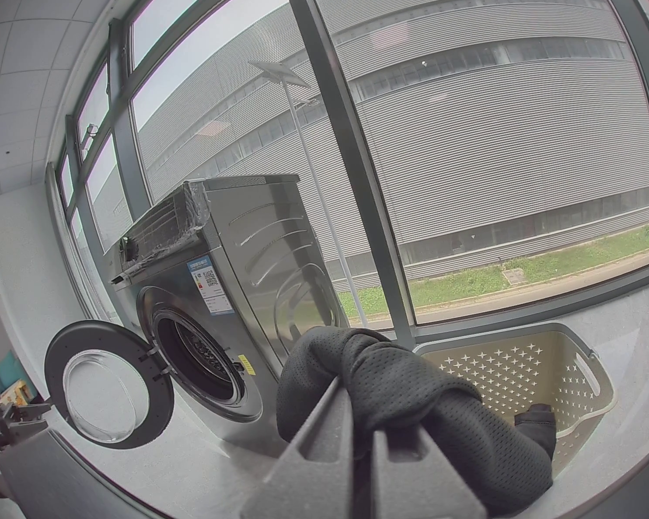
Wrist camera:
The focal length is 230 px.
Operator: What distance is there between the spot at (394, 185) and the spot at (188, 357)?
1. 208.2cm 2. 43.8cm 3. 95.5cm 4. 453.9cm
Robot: 3
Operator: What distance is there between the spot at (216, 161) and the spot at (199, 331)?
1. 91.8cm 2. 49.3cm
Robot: 1
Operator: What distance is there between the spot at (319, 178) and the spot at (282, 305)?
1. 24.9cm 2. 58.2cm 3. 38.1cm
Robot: 2
